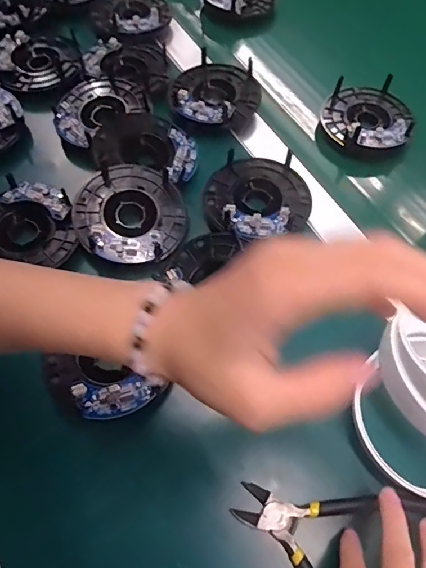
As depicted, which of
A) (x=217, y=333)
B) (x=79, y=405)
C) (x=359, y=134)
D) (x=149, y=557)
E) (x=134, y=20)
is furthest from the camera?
(x=134, y=20)

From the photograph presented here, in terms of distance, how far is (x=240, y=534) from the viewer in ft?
1.19

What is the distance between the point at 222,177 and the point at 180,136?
0.06 metres

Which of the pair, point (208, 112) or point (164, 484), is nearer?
point (164, 484)

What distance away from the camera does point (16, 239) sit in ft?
1.35

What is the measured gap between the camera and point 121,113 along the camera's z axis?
481 mm

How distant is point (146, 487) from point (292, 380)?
27.5 cm

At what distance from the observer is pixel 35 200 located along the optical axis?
413 millimetres

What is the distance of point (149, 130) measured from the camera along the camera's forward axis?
0.45 m

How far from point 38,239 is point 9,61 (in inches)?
9.68

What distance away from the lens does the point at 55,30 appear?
0.54m

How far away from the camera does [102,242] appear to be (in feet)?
1.29

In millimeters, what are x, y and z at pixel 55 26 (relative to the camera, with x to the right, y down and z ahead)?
(-189, -309, 537)

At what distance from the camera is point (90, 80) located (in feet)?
1.65

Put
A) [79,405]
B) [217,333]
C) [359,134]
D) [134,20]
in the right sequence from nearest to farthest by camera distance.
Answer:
[217,333] < [79,405] < [359,134] < [134,20]

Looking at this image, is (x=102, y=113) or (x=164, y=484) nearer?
(x=164, y=484)

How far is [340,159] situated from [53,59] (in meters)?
0.35

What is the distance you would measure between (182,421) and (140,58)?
0.41m

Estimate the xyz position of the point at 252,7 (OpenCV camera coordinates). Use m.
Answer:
(0.052, -0.361, 0.580)

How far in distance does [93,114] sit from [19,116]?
74 millimetres

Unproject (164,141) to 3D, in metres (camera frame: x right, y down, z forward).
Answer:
(-0.050, -0.147, 0.457)

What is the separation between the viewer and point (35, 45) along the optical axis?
0.53 metres

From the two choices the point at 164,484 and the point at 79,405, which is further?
the point at 164,484
